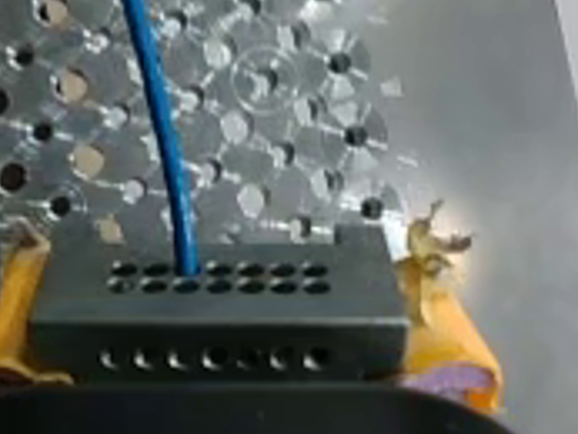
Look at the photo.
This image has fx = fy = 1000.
How far into the scene is the point at (496, 98), counting from the camera? Measure in cm. 27.3
How far is the point at (482, 198) from me, looking through this camera? Measure in cm. 27.3
Tell me how far into the scene the point at (61, 118) sits, measured from the camera. Measure in cm. 25.1
The point at (395, 28) closer than 10 cm to the lens? Write 1 for yes and 0 for no. 0
Quick one: depth of the point at (182, 108)? Measure in cm. 25.8
Based on this photo, what's the distance between the point at (61, 118) and the point at (355, 95)? Measure in cm. 7.7
